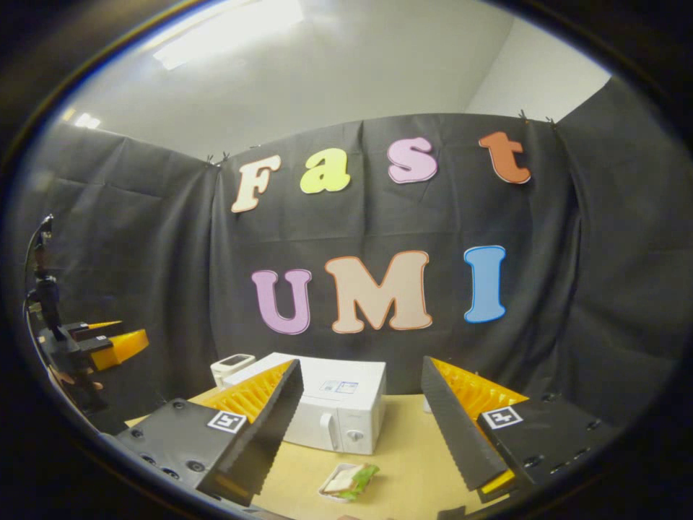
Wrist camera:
[request] I'd like the distance from the camera to the point at column 282, row 128.
[reply] It's about 41.9 inches away.
[request] Distance of the point at column 487, row 345 relative to the point at column 285, row 310?
[reply] My estimate is 32.0 inches.
[request] Checking: how far is the point at column 346, row 115 from the point at column 282, row 128?
[reply] That's roughly 14.1 inches.
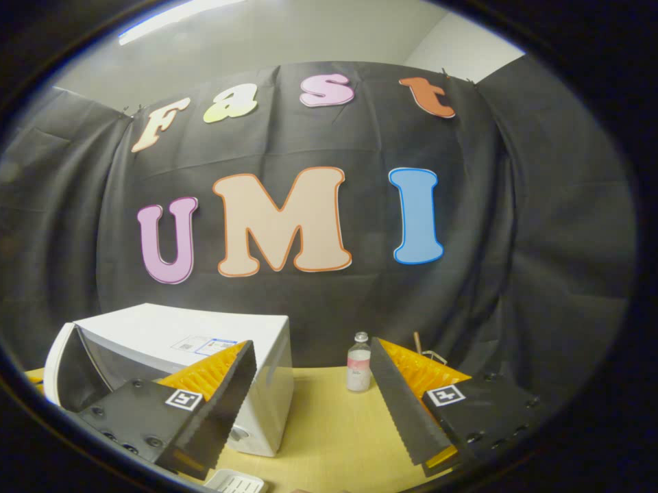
[request] I'd like the distance from the camera to the point at column 492, row 181.
[reply] It's about 23.5 inches away.
[request] Distance of the point at column 295, row 137 relative to the point at column 173, row 289?
[reply] My estimate is 26.0 inches.
[request] Checking: how far is the point at column 496, row 213 from the point at column 488, row 209?
[reply] That's roughly 2.1 inches.
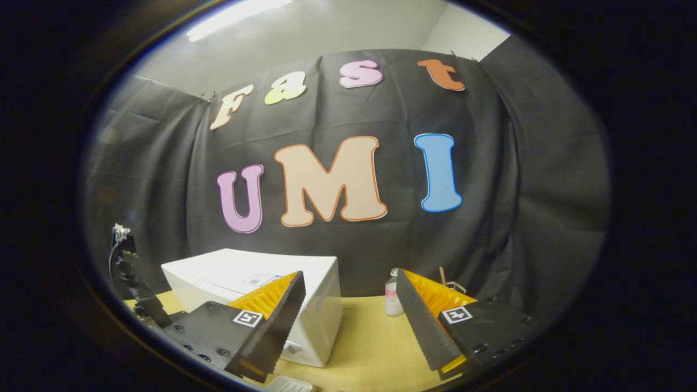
[request] I'd like the distance from the camera to the point at column 487, row 168.
[reply] It's about 20.5 inches away.
[request] Distance of the point at column 302, row 85 relative to the point at column 487, row 168?
[reply] My estimate is 35.1 inches.
[request] Checking: how far is the point at column 238, row 143 from the point at column 446, row 309?
[reply] That's roughly 35.1 inches.
